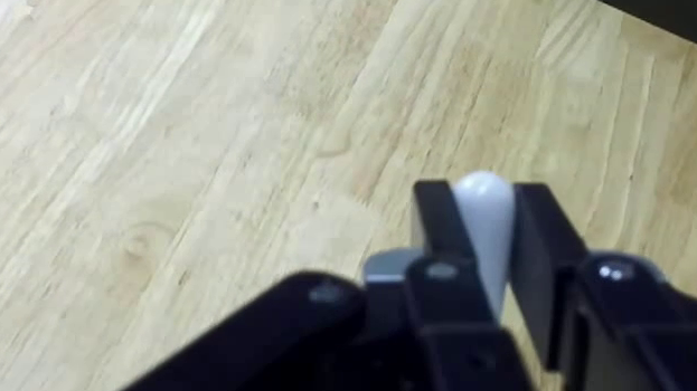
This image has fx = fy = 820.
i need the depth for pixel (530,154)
52 centimetres

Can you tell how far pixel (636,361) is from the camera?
10 centimetres

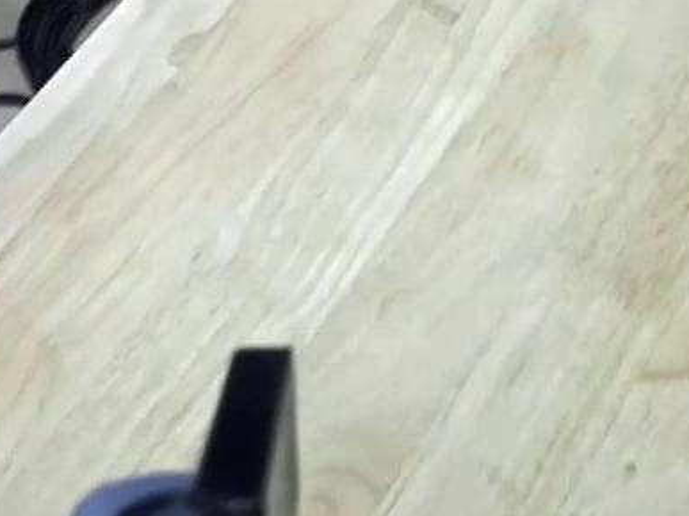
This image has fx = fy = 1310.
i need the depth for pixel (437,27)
50 centimetres

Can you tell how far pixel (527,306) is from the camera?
45 centimetres

